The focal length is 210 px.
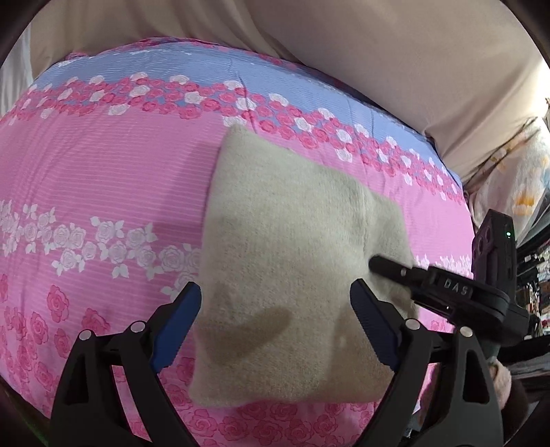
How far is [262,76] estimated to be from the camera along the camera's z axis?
0.372 metres

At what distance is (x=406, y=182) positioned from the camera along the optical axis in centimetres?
40.4

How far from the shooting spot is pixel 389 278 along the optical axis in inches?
7.35

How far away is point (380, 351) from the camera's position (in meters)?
0.073

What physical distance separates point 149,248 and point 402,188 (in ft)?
1.476

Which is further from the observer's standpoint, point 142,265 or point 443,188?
point 443,188

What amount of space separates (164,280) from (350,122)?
0.450 meters

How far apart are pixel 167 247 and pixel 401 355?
0.206 m

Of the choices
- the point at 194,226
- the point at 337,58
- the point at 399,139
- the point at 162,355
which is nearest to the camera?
the point at 162,355

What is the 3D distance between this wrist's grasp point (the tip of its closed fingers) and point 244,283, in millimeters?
38

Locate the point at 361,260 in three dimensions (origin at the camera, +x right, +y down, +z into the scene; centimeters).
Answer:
(9.4, 3.9, 21.2)

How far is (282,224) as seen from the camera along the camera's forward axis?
0.623 ft

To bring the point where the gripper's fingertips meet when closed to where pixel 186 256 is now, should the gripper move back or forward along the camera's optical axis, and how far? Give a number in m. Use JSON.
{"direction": "forward", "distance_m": 0.065}

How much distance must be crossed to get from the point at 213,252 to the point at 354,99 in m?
0.534

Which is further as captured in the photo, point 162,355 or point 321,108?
point 321,108

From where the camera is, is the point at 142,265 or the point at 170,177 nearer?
the point at 142,265

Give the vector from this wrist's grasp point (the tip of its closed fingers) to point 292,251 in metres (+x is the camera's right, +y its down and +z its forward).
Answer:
(0.016, -0.011, 0.052)

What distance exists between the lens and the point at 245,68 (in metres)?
0.364

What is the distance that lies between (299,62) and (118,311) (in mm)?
658

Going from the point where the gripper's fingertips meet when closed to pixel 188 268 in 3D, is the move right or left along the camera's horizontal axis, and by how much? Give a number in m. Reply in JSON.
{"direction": "left", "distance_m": 0.083}

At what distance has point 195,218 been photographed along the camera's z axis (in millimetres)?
214

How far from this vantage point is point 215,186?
0.196 meters

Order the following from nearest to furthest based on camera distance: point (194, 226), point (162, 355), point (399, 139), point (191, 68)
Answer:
point (162, 355)
point (194, 226)
point (191, 68)
point (399, 139)

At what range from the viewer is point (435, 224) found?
0.385 m

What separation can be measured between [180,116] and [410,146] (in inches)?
22.00

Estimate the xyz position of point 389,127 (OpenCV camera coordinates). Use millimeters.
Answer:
(307, -256, 460)

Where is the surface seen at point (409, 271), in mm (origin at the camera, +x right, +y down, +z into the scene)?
(126, 44, 163)
